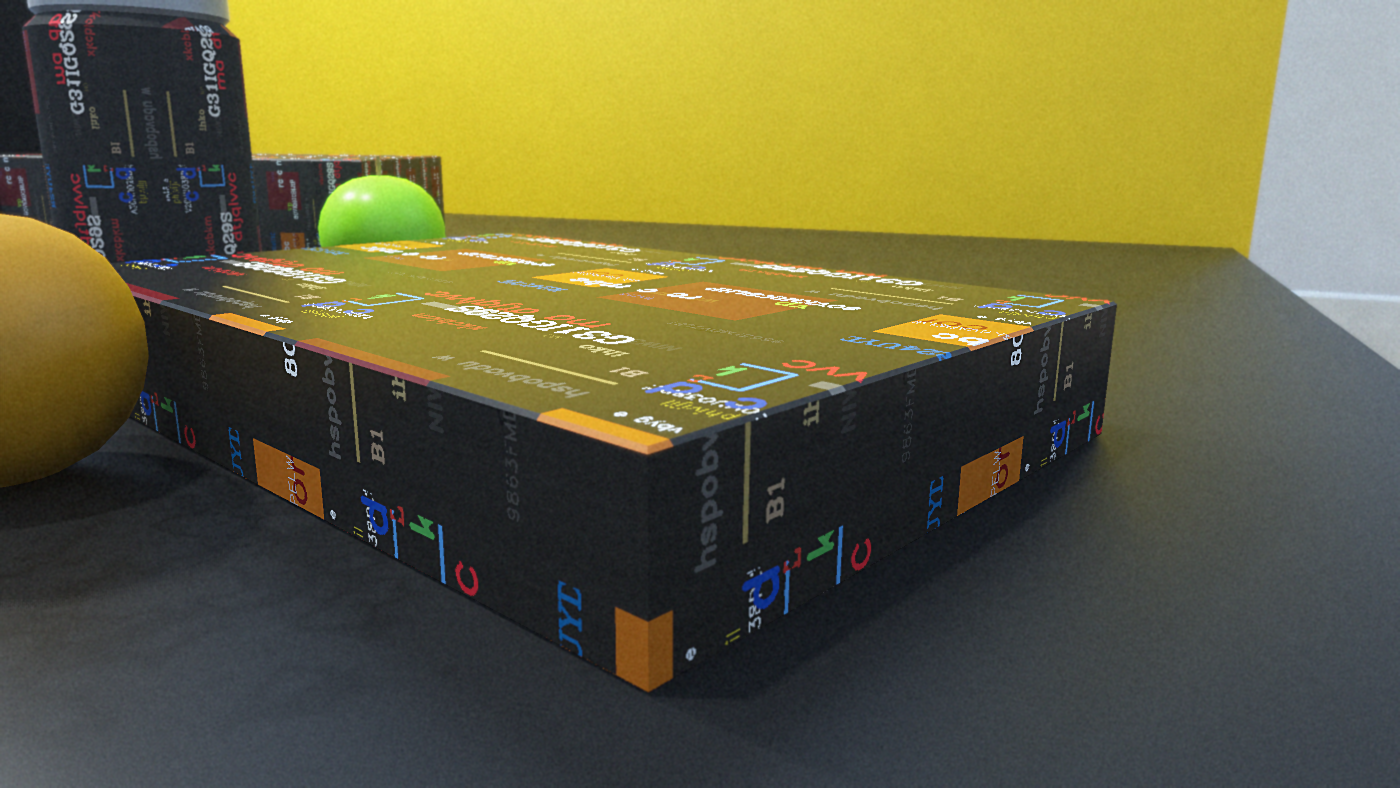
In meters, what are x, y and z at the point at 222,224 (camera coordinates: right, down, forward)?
(-0.191, -0.068, 0.386)

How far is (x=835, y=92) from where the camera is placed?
32.56 inches

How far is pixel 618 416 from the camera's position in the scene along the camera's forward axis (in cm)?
14.0

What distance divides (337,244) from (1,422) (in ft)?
0.947

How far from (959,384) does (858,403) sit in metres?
0.036

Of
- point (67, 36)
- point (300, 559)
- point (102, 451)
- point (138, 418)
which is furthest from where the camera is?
point (67, 36)

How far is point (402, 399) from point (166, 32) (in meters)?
0.277

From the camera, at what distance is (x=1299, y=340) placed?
0.390 meters

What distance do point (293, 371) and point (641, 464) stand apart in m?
0.098

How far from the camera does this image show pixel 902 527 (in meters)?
0.183

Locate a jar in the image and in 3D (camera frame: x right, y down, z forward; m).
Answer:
[144, 126], at (-0.207, -0.100, 0.360)

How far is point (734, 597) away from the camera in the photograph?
14.6cm

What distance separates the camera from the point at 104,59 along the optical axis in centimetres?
35.1

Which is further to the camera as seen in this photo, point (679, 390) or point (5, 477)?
point (5, 477)

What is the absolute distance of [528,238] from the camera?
38.8 cm

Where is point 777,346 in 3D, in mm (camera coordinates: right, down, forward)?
(15, -9, 189)

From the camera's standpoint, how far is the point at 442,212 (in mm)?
682

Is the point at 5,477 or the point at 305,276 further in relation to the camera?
the point at 305,276
